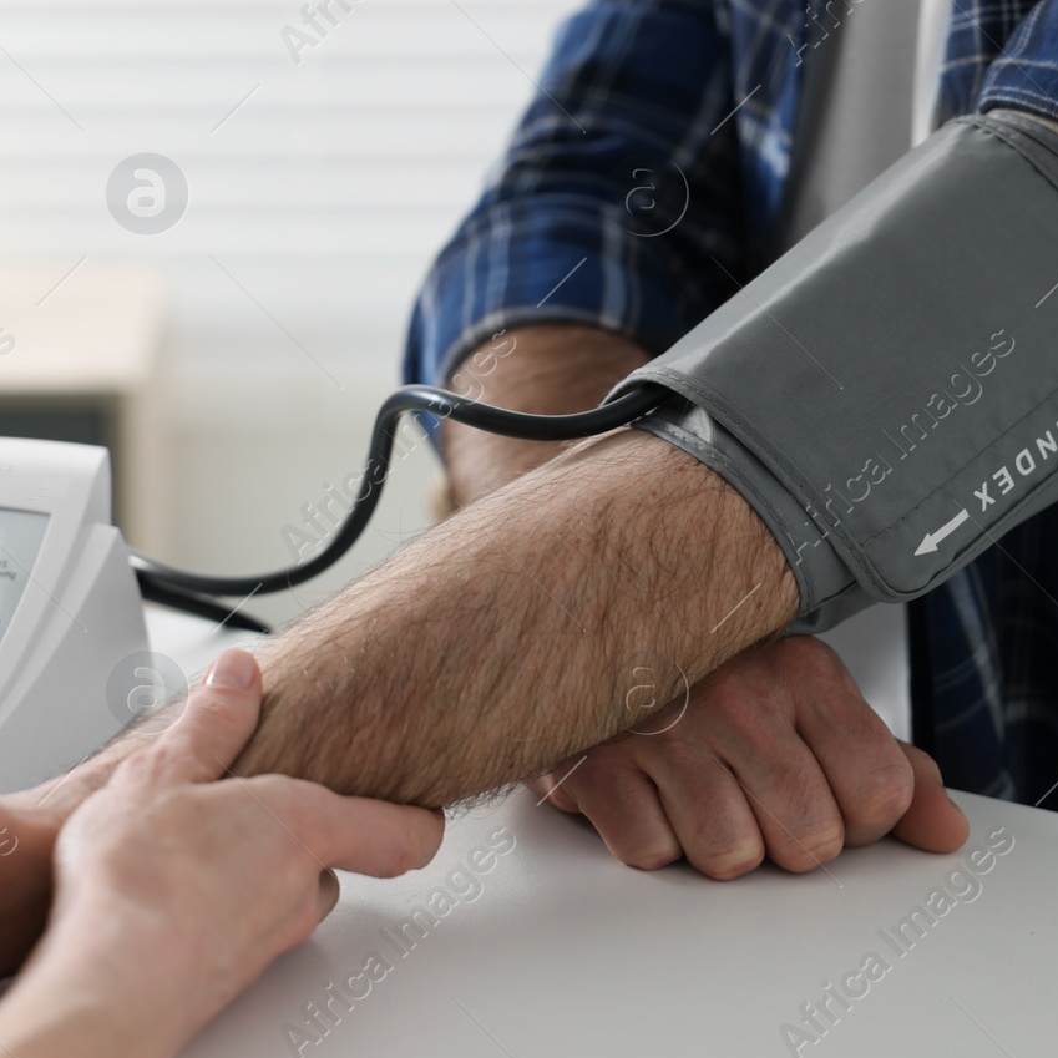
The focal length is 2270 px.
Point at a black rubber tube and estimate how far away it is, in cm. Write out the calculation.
Position in the image: (383, 471)
Edges: (143, 583), (662, 388)
Size in pixels = sqrt((662 - 143)^2 + (583 - 388)^2) = 554 px
Physical size: about 18.1 cm
Distance from the camera = focal length * physical size / size in pixels = 2270 * 18.1 / 554 = 74.2 cm
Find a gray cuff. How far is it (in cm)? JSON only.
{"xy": [935, 364], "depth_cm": 70.6}
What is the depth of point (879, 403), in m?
0.700
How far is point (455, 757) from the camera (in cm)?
66.7
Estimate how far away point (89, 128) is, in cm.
186.3
